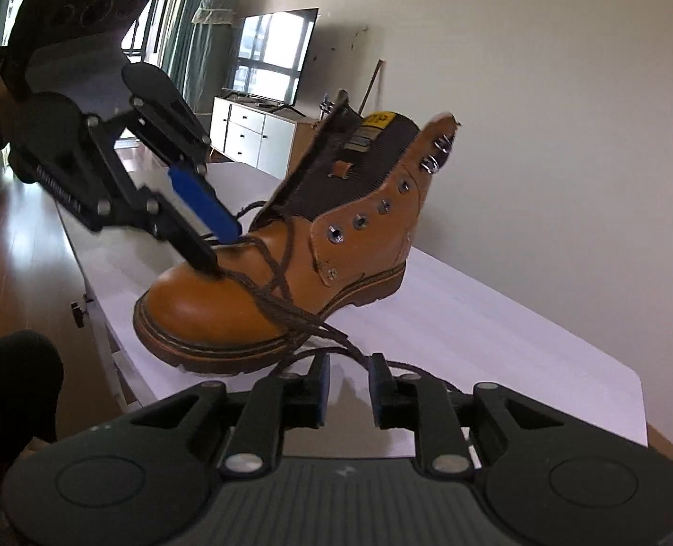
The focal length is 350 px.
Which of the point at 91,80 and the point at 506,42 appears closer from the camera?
the point at 91,80

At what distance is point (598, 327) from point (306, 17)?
245.5 centimetres

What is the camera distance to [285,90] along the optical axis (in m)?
2.238

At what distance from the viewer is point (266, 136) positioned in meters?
2.178

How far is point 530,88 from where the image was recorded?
1.174m

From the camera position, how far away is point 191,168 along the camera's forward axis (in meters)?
0.207

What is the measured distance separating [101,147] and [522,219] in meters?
1.515

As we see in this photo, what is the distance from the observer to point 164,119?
0.678 ft

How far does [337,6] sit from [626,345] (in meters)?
2.530

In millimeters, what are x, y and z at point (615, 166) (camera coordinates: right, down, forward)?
(1052, -416, 975)

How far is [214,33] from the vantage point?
259.5cm

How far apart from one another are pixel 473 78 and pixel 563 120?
476mm

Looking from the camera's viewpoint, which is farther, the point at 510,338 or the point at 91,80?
the point at 510,338

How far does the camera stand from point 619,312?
1054 millimetres

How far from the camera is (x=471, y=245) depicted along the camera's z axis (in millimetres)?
1566

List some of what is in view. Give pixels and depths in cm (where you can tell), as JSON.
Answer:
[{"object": "white table", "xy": [488, 338], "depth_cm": 35.2}, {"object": "white cabinet", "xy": [252, 130], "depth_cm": 230.1}, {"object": "dark brown lace", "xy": [275, 291]}, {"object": "tan lace-up boot", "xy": [233, 300]}]

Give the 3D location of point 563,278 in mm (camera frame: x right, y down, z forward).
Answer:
(942, 19, 1240)

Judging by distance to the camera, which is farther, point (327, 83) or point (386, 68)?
point (327, 83)
